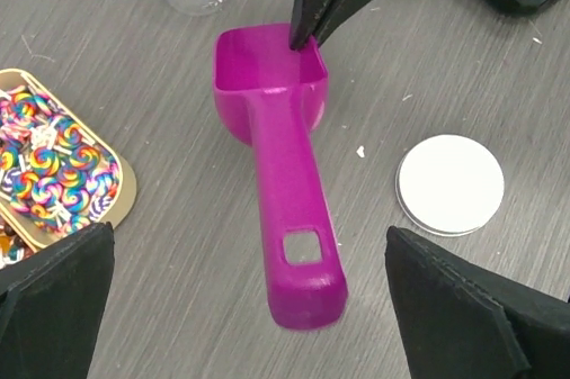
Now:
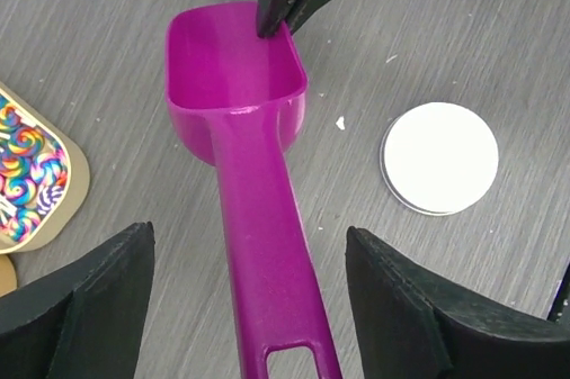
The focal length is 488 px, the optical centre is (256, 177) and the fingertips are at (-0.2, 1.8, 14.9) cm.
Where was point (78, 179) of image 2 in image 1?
[126, 191]
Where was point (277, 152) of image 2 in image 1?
[297, 123]
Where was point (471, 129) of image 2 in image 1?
[479, 159]
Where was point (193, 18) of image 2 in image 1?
[236, 35]
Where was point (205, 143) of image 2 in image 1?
[242, 124]
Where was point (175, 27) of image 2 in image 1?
[221, 39]
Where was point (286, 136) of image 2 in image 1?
[309, 117]
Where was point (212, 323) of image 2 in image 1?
[236, 327]
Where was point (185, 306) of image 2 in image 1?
[213, 309]
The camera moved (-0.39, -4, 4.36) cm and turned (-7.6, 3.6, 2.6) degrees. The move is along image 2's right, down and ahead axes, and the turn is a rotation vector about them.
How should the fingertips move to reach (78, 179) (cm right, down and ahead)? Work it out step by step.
Same point in image 1: (126, 191)
Lens distortion: small
Without the rotation = (126, 191) rotated by (7.6, -3.6, -2.6) degrees = (91, 132)
Parallax in y = 132 - 179 = -47 px
Pixels from centre = 132 - 177 = -45 px
Depth = (focal length * move down - pixels from centre * move ahead) / parallax = (488 * (-4) - (-45) * 4.36) / (-47) = (-1952 - (-196.2)) / (-47) = -1755.8 / (-47) = 37.4 cm
Right of the camera = (x - centre x) * depth / focal length = (78 - 256) * 37.4 / 488 = -13.6 cm
Down from the camera = (y - centre y) * depth / focal length = (179 - 177) * 37.4 / 488 = 0.2 cm
Offset = (right, down, depth) - fingertips = (-13.6, 0.2, 37.4) - (-0.2, 1.8, 14.9) = (-13.4, -1.6, 22.5) cm
Between the fingers? no
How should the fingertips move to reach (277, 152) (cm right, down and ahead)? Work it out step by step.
Same point in image 1: (297, 123)
Lens distortion: small
Without the rotation = (297, 123) rotated by (7.6, -3.6, -2.6) degrees = (263, 55)
Parallax in y = 55 - 152 = -97 px
Pixels from centre = 55 - 177 = -122 px
Depth = (focal length * move down - pixels from centre * move ahead) / parallax = (488 * (-4) - (-122) * 4.36) / (-97) = (-1952 - (-531.92)) / (-97) = -1420.08 / (-97) = 14.6 cm
Right of the camera = (x - centre x) * depth / focal length = (277 - 256) * 14.6 / 488 = 0.6 cm
Down from the camera = (y - centre y) * depth / focal length = (152 - 177) * 14.6 / 488 = -0.7 cm
Offset = (right, down, depth) - fingertips = (0.6, -0.7, 14.6) - (-0.2, 1.8, 14.9) = (0.8, -2.5, -0.3) cm
Between the fingers? no
